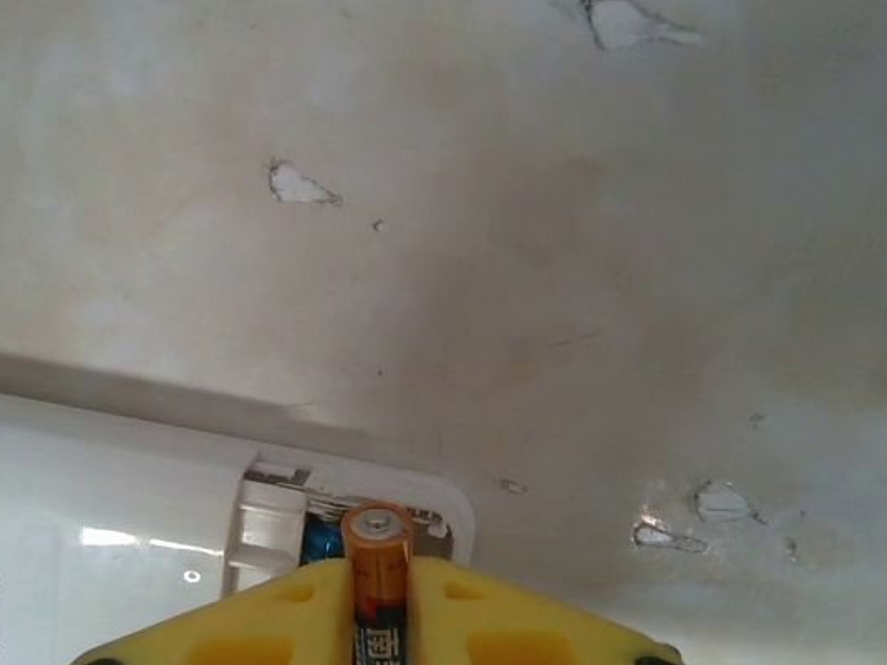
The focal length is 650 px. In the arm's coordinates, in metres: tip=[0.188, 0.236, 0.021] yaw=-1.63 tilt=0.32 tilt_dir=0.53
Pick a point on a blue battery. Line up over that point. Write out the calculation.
Blue battery: at (322, 539)
Where the gripper would land: (381, 590)
Error right in the image ≈ -0.009 m
Error up in the image ≈ 0.005 m
Image right, in the arm's axes = (cos(yaw), sin(yaw)) = (cos(-1.63), sin(-1.63)) = (-0.059, -0.998)
Image up, in the arm's axes = (-sin(yaw), cos(yaw)) = (0.998, -0.059)
Move = error right × image right + error up × image up = -0.009 × (-0.059, -0.998) + 0.005 × (0.998, -0.059) = (0.006, 0.009) m
New position = tip + move = (0.188, 0.236) + (0.006, 0.009) = (0.194, 0.245) m
Length of the move = √(0.006² + 0.009²) = 0.011 m
Lined up to begin with (within 0.02 m)? 0.011 < 0.02, so yes
